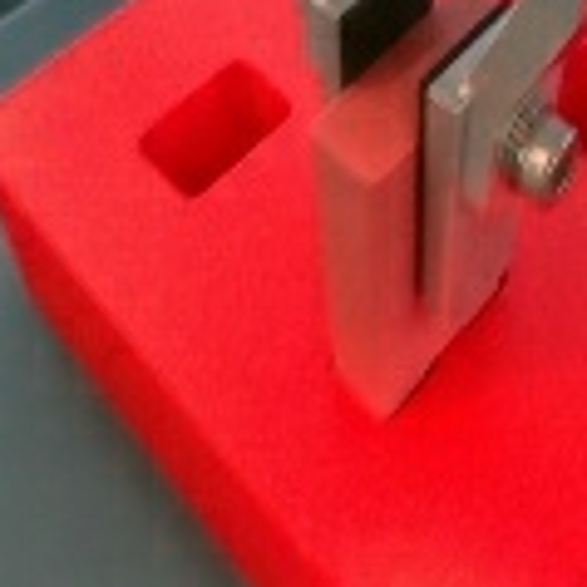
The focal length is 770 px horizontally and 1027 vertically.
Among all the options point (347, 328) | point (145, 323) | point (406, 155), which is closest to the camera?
point (406, 155)

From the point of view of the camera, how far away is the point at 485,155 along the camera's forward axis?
115 mm

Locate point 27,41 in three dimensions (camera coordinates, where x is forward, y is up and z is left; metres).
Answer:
(0.311, 0.071, 0.100)

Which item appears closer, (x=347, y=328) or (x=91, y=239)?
(x=347, y=328)

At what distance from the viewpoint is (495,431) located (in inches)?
5.95

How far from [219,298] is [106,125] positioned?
0.05 metres

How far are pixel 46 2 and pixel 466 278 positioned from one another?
0.772ft

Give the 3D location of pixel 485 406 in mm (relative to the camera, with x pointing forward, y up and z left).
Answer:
(154, -17, -40)

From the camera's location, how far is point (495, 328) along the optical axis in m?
0.16

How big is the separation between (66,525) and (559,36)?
0.16 metres

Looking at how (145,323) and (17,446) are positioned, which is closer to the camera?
(145,323)

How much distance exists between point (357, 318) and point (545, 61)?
52 mm

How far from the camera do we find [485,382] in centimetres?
15.7

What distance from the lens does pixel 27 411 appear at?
0.23 meters

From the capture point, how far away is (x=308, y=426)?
0.511ft

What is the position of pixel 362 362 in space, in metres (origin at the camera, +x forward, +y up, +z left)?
(0.148, -0.010, -0.013)

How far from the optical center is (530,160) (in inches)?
4.38

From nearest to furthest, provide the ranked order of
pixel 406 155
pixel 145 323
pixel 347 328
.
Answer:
1. pixel 406 155
2. pixel 347 328
3. pixel 145 323

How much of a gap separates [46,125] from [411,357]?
0.359 feet

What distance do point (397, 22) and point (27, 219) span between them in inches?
4.04

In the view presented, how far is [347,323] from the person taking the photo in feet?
0.48

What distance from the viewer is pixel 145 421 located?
0.20m

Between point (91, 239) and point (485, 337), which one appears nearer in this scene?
point (485, 337)
